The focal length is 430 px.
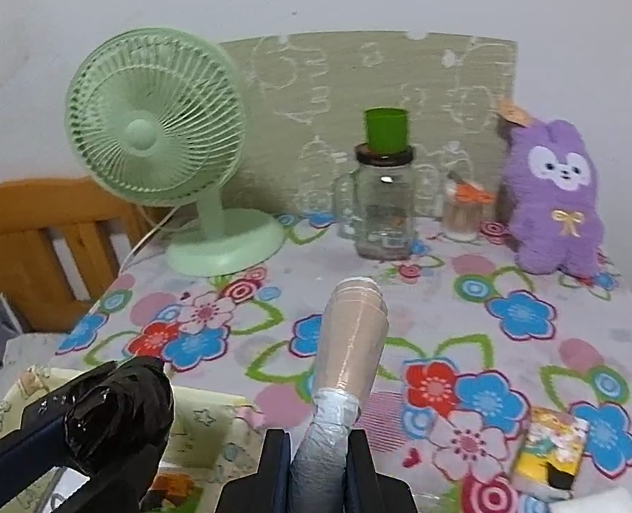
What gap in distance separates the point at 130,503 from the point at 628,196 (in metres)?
0.75

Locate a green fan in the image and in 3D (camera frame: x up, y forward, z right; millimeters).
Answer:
(156, 135), at (131, 417, -163)

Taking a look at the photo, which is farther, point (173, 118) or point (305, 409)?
point (173, 118)

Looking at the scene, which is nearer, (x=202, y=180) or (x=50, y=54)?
(x=202, y=180)

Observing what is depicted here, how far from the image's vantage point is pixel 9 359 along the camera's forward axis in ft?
2.04

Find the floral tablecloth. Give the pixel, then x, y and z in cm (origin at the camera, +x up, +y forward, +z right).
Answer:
(492, 359), at (-9.5, 38.5, 17.2)

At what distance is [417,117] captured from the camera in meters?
0.59

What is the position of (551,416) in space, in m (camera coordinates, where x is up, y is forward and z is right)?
(-0.120, 0.290, 0.190)

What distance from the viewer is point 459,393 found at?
35.3cm

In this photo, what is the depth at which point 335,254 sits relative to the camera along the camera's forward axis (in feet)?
1.89

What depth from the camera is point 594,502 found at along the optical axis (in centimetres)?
22.0

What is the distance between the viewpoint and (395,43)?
54.4cm

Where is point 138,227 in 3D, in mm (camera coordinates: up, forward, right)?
(59, 714, -308)

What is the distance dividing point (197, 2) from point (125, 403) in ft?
2.02

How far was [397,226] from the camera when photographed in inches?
20.64

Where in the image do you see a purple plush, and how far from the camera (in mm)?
(555, 191), 487 mm

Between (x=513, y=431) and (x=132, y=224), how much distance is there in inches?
26.09

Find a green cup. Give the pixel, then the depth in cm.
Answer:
(386, 132), 48.1 cm

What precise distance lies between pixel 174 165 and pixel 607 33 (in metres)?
0.61

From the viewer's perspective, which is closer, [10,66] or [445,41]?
[445,41]

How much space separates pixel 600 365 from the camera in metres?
0.36
